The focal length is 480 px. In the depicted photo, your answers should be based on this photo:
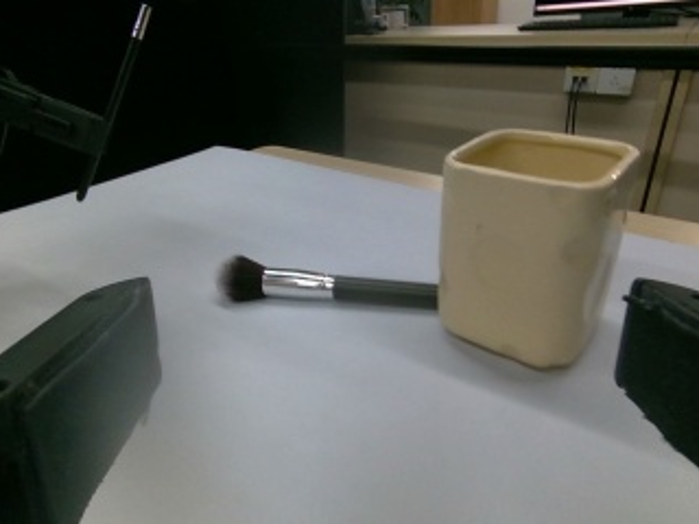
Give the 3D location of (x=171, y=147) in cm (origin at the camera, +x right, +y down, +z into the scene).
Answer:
(-54.0, -34.8, 143.0)

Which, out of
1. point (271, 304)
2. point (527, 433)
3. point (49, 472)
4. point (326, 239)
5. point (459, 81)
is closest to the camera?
point (49, 472)

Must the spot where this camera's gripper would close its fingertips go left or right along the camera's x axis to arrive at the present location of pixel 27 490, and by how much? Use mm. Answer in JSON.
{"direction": "left", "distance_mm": 46}

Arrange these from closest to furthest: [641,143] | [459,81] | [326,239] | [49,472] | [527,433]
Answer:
[49,472], [527,433], [326,239], [641,143], [459,81]

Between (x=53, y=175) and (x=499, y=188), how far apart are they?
1240 millimetres

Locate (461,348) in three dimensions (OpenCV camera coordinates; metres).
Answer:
(0.066, 0.051, 0.281)

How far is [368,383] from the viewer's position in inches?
10.23

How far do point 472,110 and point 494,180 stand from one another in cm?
143.5

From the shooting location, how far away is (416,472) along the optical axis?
20.9cm

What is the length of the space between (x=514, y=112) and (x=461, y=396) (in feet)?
4.620

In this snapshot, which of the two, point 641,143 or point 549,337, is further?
point 641,143

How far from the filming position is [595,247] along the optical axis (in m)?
0.219

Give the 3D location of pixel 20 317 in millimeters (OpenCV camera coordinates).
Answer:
(-236, 40, 335)

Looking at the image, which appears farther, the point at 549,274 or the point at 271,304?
the point at 271,304

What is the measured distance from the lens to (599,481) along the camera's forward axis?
0.200 m

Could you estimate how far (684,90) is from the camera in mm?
1211

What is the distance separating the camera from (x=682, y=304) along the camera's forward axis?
7.8 cm

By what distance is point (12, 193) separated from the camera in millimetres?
1094

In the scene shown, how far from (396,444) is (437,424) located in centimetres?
2.4

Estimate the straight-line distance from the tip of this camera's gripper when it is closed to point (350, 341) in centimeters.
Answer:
18.5

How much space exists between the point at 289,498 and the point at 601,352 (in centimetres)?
18.9

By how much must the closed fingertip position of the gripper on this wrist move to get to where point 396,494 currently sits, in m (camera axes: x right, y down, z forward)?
(0.012, 0.092, 0.088)

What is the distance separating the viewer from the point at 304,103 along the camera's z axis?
4.835 feet

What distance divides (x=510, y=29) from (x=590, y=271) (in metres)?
1.634

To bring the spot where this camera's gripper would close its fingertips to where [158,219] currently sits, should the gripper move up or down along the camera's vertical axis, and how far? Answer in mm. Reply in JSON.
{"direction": "up", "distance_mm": 50}

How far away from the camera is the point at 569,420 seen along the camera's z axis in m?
0.229

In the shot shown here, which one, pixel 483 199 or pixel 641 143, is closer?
pixel 483 199
